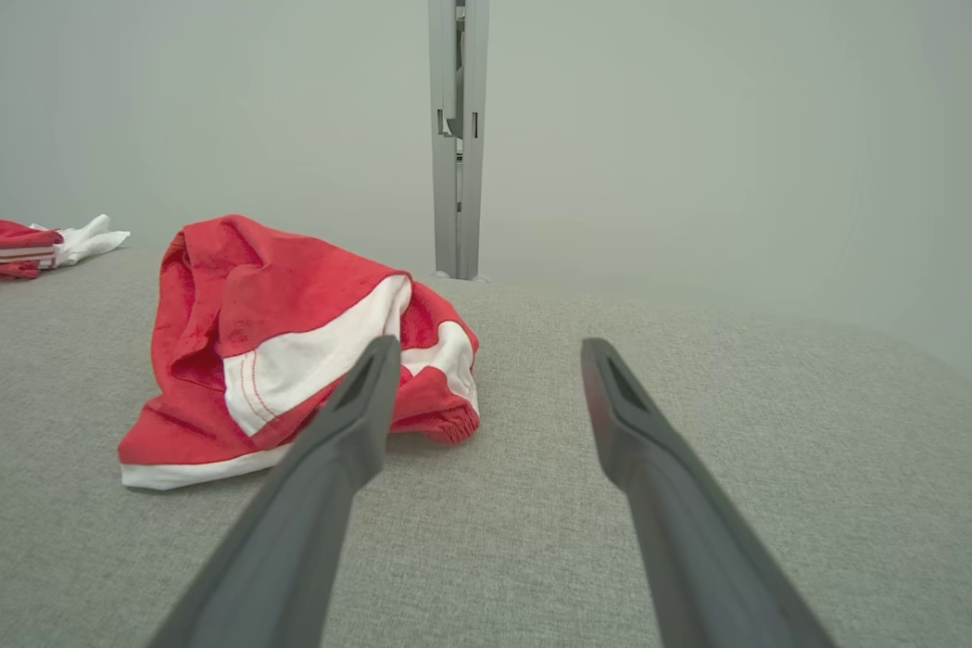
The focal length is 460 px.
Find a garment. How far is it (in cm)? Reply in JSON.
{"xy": [278, 303], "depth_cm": 23.7}
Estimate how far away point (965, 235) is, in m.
0.64
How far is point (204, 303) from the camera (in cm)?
27.6
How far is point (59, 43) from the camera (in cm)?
71.5
